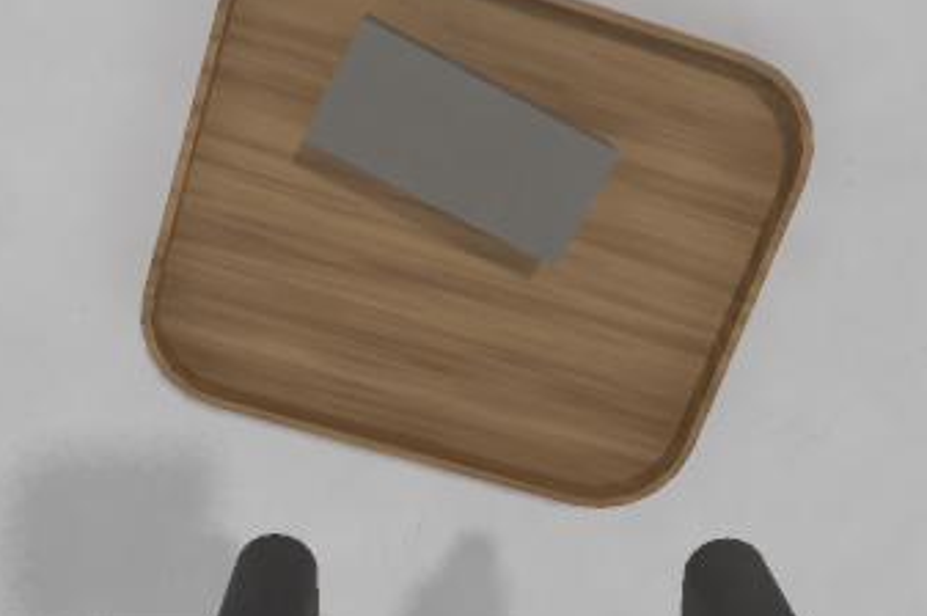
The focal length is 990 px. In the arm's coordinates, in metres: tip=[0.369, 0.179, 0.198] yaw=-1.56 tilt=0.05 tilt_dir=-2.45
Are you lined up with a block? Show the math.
Block: pixel (460, 141)
Where the gripper would land: (460, 321)
Offset right in the image ≈ -0.001 m
Offset up in the image ≈ 0.051 m
Image right, in the arm's axes = (cos(yaw), sin(yaw)) = (cos(-1.56), sin(-1.56)) = (0.011, -1.000)
Image up, in the arm's axes = (-sin(yaw), cos(yaw)) = (1.000, 0.011)
Move = offset right × image right + offset up × image up = -0.001 × (0.011, -1.000) + 0.051 × (1.000, 0.011) = (0.051, 0.002) m
New position = tip + move = (0.369, 0.179) + (0.051, 0.002) = (0.420, 0.181) m
Length of the move = √(0.051² + 0.002²) = 0.051 m
Lined up (within 0.02 m)? 0.051 ≥ 0.02, so no
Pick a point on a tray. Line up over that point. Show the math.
Tray: pixel (433, 298)
Where the gripper would land: (460, 321)
Offset right in the image ≈ -0.007 m
Offset up in the image ≈ 0.006 m
Image right, in the arm's axes = (cos(yaw), sin(yaw)) = (cos(-1.56), sin(-1.56)) = (0.011, -1.000)
Image up, in the arm's axes = (-sin(yaw), cos(yaw)) = (1.000, 0.011)
Move = offset right × image right + offset up × image up = -0.007 × (0.011, -1.000) + 0.006 × (1.000, 0.011) = (0.006, 0.007) m
New position = tip + move = (0.369, 0.179) + (0.006, 0.007) = (0.375, 0.186) m
Length of the move = √(0.006² + 0.007²) = 0.009 m
Lined up already (within 0.02 m)? 0.009 < 0.02, so yes
